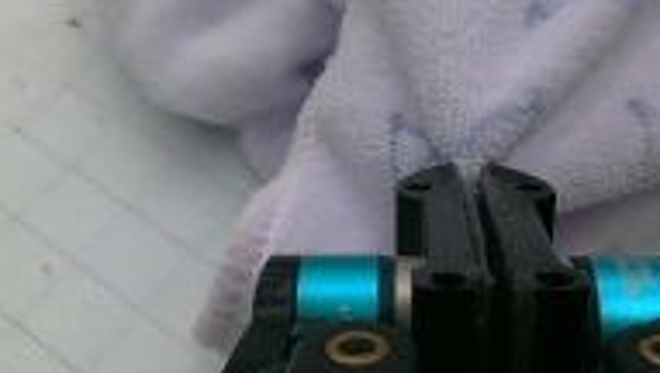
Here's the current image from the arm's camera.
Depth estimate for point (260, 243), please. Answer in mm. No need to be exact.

152 millimetres

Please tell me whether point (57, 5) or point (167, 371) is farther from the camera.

point (57, 5)

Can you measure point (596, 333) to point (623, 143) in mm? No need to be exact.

85 millimetres

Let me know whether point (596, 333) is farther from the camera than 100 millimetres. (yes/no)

no

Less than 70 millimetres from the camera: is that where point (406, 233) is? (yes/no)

no

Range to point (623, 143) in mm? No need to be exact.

154 millimetres

